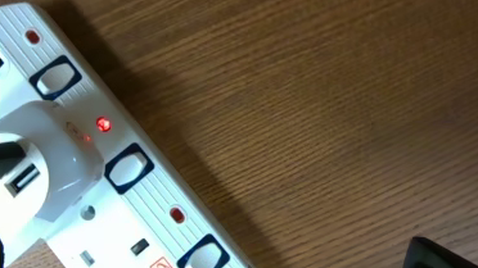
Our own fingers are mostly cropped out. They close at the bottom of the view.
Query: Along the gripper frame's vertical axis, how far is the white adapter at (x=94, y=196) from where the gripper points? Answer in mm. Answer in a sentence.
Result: For the arm to point straight at the white adapter at (x=94, y=196), its up/down shift in the gripper's frame is 47 millimetres down.
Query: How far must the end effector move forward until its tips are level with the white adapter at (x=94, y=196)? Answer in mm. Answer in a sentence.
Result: The approach-axis offset between the TCP and the white adapter at (x=94, y=196) is 84 millimetres.
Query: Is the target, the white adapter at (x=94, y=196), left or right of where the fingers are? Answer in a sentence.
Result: Horizontally, the white adapter at (x=94, y=196) is offset from the gripper to the left.
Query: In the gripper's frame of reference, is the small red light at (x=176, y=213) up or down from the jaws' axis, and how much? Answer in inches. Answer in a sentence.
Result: The gripper's vertical error to the small red light at (x=176, y=213), expressed in its own frame, is 2.1 inches down.
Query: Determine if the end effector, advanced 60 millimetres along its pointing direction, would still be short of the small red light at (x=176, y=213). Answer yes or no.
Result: yes
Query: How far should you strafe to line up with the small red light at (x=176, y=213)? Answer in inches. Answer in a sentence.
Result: The sideways correction needed to align the end effector with the small red light at (x=176, y=213) is 0.5 inches to the left.
